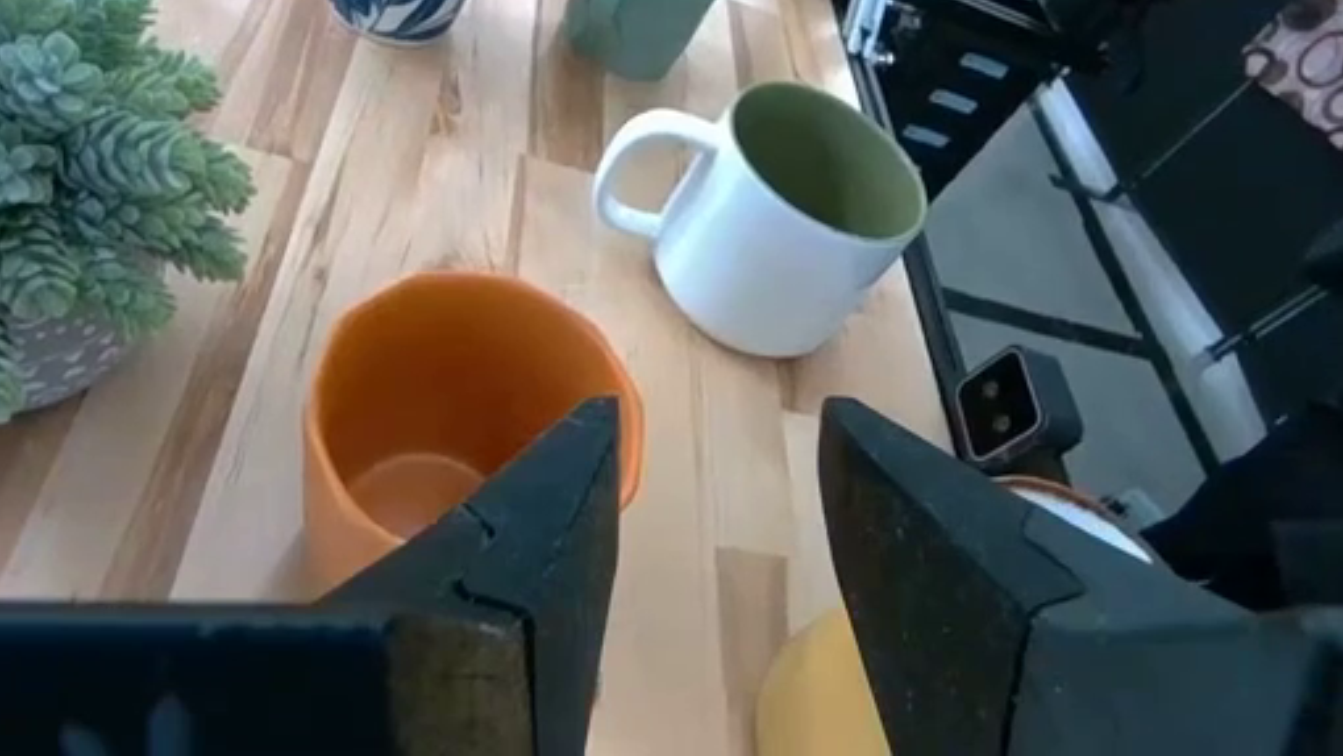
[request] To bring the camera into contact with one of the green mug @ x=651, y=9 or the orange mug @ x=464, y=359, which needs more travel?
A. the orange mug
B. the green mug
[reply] B
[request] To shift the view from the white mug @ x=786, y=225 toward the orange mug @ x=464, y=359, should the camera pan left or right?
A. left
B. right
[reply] A
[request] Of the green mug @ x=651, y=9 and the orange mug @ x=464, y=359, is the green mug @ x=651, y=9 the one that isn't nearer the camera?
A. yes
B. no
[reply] A
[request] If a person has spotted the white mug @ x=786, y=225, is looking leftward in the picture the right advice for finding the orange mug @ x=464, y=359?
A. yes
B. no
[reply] A
